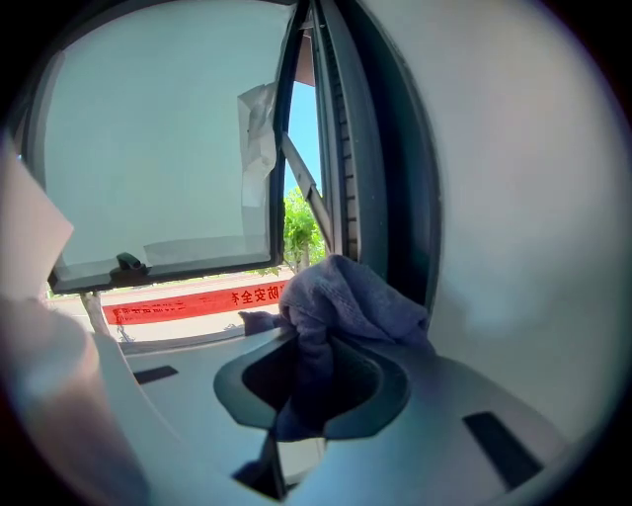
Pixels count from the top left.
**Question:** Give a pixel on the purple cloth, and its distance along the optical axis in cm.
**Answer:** <351, 291>, 9.6 cm

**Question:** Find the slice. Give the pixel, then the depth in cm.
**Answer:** no slice in this image

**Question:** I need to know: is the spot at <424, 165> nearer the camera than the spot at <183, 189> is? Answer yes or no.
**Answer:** yes

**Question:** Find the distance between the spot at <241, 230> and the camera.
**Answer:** 33.9 cm

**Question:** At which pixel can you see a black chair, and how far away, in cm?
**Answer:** not found

